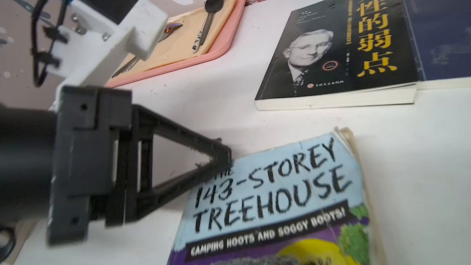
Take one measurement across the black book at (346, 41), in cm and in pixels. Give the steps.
True size ≈ 13.5 cm
Edge pixels: (277, 45), (409, 39)
Apparent size = √((409 − 277)² + (45 − 39)²) = 132 px
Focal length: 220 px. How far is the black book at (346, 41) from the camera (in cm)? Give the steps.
Distance = focal length × true size / apparent size = 220 × 13.5 / 132 = 22.5 cm
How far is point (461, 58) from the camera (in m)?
0.169
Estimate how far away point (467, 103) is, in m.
0.156
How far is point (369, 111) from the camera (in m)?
0.184
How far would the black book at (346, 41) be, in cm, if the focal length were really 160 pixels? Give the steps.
Distance = focal length × true size / apparent size = 160 × 13.5 / 132 = 16.4 cm
